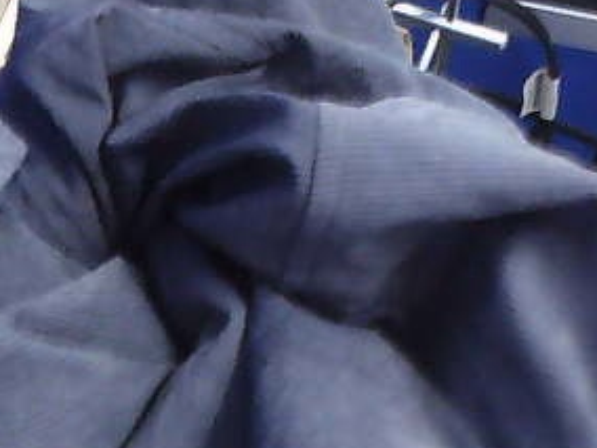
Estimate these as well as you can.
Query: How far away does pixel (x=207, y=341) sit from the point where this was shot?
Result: 24.2 centimetres from the camera.
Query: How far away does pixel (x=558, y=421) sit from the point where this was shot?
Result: 22.5 centimetres from the camera.
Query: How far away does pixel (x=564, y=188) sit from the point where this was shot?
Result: 22.7 centimetres from the camera.
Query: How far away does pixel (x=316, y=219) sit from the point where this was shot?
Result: 22.4 centimetres from the camera.
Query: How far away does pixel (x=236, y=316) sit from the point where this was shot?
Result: 24.0 centimetres from the camera.
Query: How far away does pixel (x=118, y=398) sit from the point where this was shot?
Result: 22.5 centimetres from the camera.
